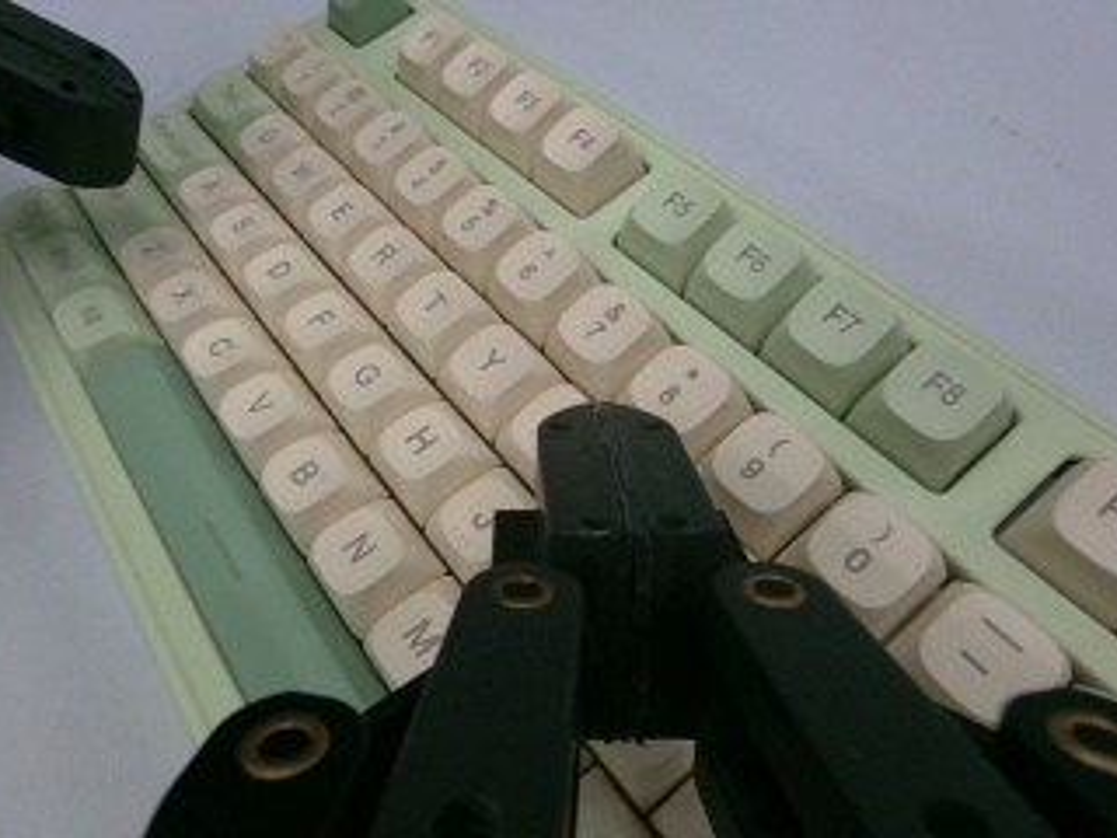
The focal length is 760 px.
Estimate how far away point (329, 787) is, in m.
0.05
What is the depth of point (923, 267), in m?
0.18
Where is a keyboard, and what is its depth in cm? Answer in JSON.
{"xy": [769, 263], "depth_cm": 13.2}
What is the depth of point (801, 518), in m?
0.11
